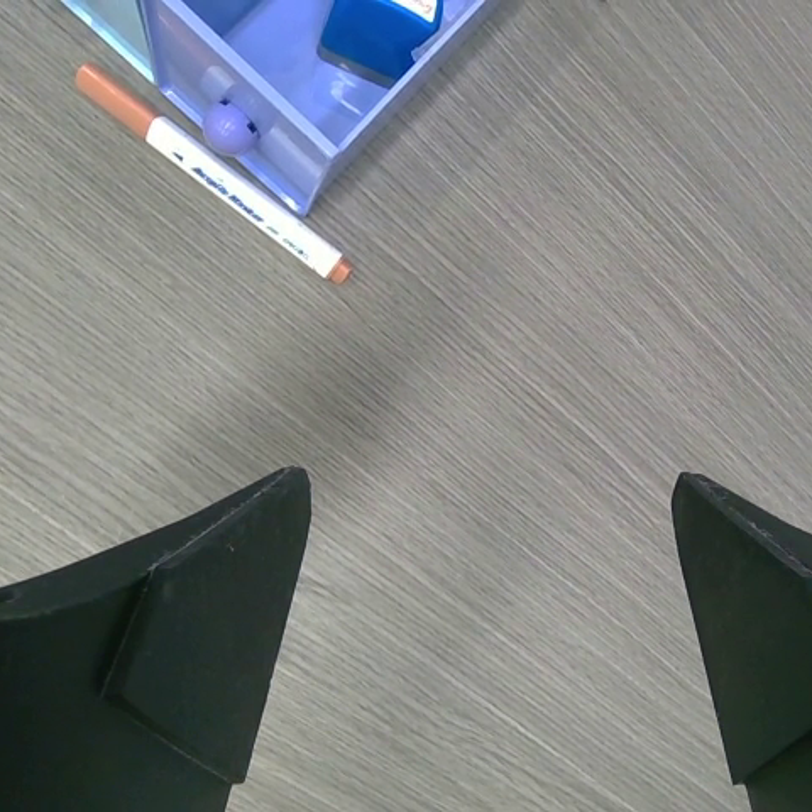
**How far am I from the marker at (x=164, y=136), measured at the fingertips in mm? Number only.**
208

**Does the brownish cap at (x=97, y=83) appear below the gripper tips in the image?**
no

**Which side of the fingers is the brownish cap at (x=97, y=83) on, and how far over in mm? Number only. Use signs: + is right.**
-151

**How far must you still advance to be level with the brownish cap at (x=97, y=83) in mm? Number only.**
170

